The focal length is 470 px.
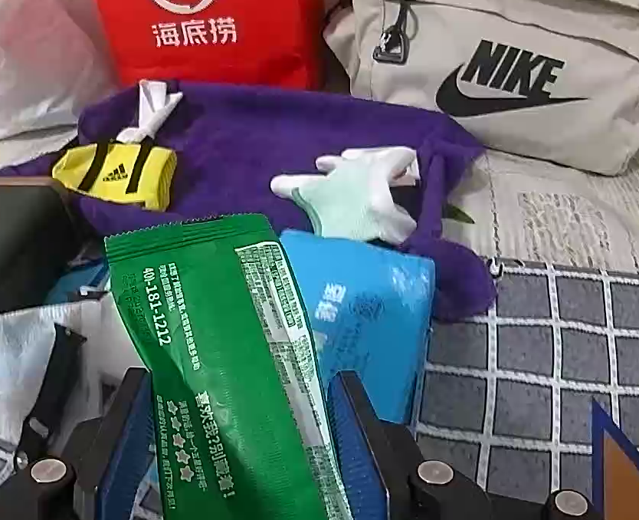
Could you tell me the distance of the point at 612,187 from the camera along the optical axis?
1.280 ft

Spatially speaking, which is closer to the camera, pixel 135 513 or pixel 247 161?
pixel 135 513

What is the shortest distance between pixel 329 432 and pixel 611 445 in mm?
206

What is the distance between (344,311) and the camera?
0.22 meters

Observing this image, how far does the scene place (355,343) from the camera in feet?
0.67

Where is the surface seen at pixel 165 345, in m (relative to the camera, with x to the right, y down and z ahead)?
(-0.041, 0.023, 0.121)

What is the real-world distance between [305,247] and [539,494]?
18.3 centimetres

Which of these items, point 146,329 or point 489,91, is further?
point 489,91

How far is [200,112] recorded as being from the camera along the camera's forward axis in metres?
0.46

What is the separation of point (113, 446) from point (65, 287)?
10.76 inches

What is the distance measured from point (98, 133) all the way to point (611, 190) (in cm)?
50.1

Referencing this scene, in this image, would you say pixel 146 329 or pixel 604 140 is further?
pixel 604 140

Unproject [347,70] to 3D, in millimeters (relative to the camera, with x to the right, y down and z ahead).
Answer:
(34, -198, 471)

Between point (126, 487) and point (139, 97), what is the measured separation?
1.544ft

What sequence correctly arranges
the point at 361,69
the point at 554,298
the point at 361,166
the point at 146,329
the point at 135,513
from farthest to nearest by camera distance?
the point at 361,69
the point at 361,166
the point at 554,298
the point at 135,513
the point at 146,329

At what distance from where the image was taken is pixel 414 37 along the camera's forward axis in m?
0.39

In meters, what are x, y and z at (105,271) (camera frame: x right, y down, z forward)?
(-0.154, 0.009, 0.316)

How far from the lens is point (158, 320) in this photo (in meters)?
0.12

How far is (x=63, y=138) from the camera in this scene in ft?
1.55

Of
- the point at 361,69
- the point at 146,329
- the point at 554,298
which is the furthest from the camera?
the point at 361,69

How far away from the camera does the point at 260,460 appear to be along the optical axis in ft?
0.35

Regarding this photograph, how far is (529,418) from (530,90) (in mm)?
281

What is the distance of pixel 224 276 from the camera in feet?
0.45
